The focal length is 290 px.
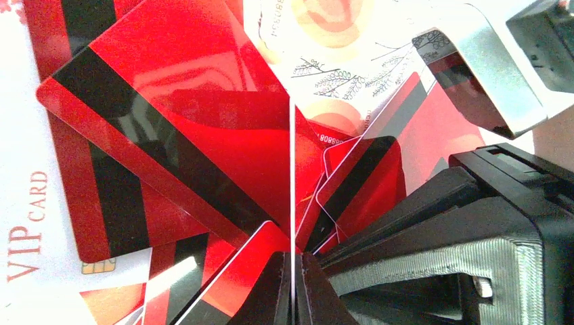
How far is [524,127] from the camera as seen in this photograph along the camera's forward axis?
0.08 metres

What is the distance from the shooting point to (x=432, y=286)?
4.89 inches

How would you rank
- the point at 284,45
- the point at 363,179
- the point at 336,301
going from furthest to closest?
1. the point at 363,179
2. the point at 284,45
3. the point at 336,301

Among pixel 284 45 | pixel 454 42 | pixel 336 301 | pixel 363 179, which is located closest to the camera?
pixel 336 301

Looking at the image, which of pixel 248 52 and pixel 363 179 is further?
pixel 363 179

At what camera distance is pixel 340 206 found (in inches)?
5.18

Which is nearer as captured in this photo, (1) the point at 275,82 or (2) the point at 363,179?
(1) the point at 275,82

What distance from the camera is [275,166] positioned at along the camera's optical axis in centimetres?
10.9

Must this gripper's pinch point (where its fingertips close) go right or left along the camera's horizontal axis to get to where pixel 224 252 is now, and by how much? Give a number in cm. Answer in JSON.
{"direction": "left", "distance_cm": 2.5}

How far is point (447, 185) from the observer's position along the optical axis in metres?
0.11

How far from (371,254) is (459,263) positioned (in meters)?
0.03

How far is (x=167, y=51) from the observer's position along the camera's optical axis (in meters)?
0.08

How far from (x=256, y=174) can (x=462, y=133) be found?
0.476 feet

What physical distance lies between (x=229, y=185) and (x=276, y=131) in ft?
0.08

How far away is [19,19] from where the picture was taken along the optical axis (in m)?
0.07

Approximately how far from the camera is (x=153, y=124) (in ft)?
0.28

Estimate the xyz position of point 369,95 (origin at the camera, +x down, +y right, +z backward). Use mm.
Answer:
(-30, 37, -133)

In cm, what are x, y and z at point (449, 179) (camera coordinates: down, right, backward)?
(0.7, 6.3, -11.5)

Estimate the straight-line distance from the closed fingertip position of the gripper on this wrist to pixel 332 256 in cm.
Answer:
2.5

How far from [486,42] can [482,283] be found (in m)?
0.07

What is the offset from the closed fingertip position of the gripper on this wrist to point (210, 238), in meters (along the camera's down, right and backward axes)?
(-0.007, -0.029, -0.007)

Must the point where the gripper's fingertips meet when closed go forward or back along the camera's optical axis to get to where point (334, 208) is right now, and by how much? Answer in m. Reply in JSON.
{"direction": "forward", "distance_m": 0.035}

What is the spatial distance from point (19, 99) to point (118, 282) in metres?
0.06

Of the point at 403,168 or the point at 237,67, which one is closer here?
the point at 237,67

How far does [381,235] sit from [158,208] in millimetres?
81

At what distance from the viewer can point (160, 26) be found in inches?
3.16

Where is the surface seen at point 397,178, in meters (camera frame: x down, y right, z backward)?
(0.009, 0.057, -0.152)
